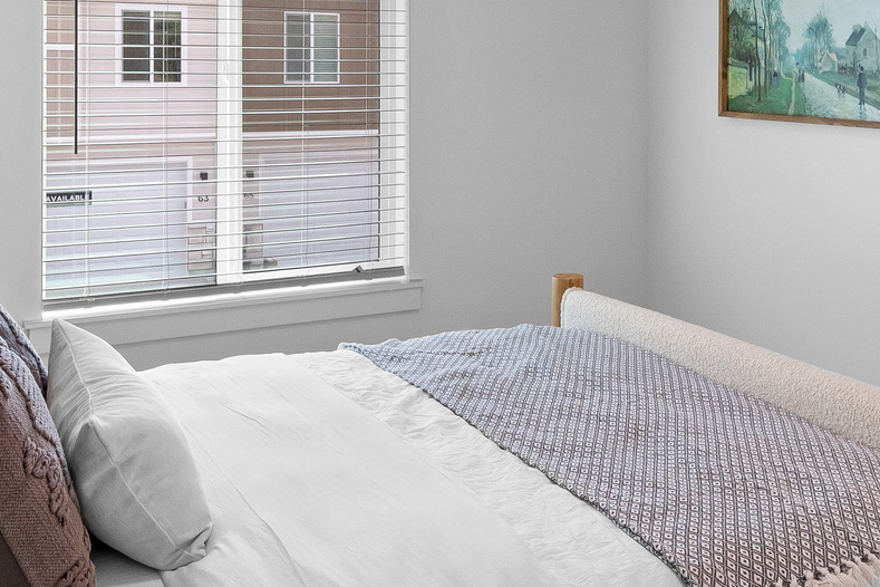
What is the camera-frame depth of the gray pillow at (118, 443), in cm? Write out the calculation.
Edge pixels: (86, 330), (159, 569)
Real size across the line of sight ≈ 37.0 cm
Size in pixels = √((159 - 86)² + (569 - 330)²) = 250 px
Focal length ≈ 1160 px
Distance = focal length · real size / size in pixels = 1160 · 37.0 / 250 = 171.7 cm
